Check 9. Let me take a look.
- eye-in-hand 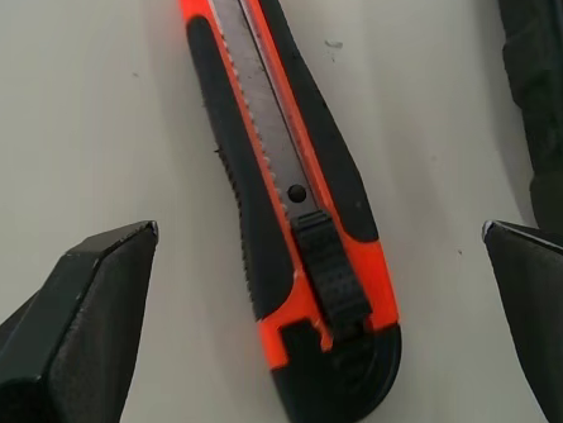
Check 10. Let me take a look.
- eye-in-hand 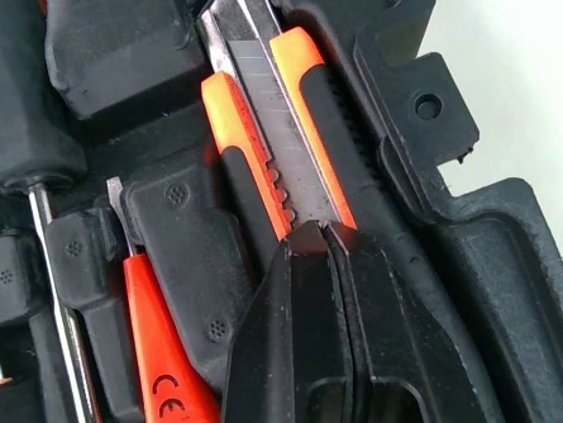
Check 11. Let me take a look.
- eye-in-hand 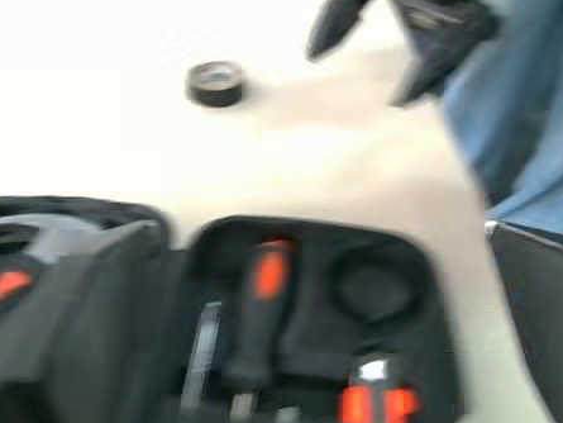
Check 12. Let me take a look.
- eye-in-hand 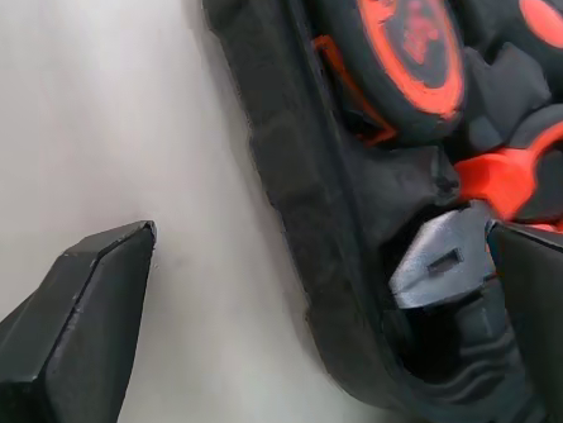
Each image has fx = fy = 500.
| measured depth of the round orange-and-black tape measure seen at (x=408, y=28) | 11.7 cm |
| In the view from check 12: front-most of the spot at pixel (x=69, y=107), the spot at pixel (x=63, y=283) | The spot at pixel (x=63, y=283) |
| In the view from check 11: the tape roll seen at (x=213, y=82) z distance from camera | 44.3 cm |
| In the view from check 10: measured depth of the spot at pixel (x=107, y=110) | 12.0 cm |
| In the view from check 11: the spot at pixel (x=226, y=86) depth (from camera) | 43.7 cm |
